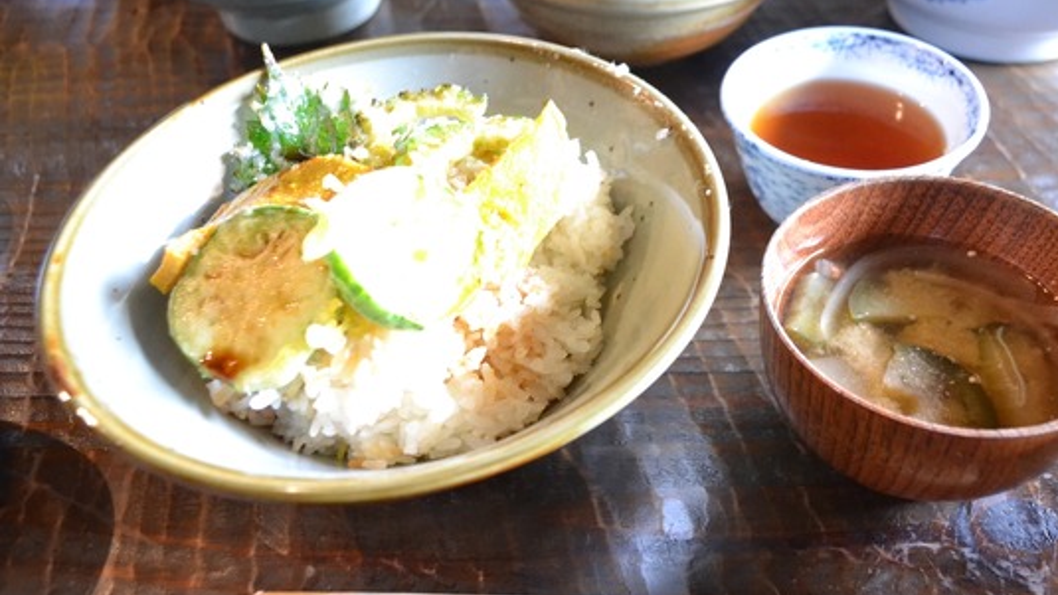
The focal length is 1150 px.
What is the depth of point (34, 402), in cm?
38.3
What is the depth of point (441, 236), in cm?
33.8
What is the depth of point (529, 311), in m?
0.366
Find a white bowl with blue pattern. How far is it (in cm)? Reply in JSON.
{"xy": [845, 66], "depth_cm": 46.9}
